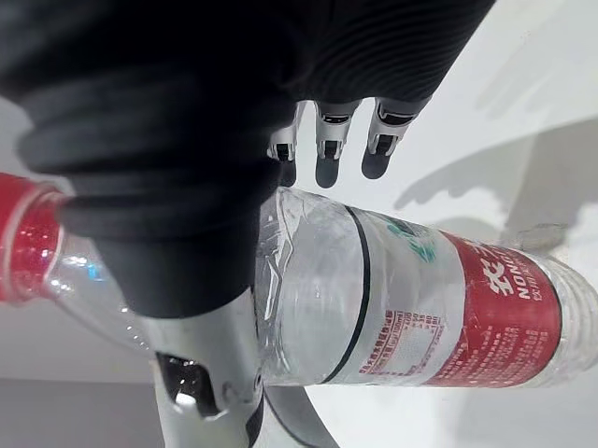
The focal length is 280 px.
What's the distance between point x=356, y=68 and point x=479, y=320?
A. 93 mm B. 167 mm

A.

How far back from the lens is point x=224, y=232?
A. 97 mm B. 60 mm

B.

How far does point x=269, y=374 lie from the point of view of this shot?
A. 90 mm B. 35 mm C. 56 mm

A.

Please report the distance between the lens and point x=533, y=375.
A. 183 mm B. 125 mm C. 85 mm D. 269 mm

B.

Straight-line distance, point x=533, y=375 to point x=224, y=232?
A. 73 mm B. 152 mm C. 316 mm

B.

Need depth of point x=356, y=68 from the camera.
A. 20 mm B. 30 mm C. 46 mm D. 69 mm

D.

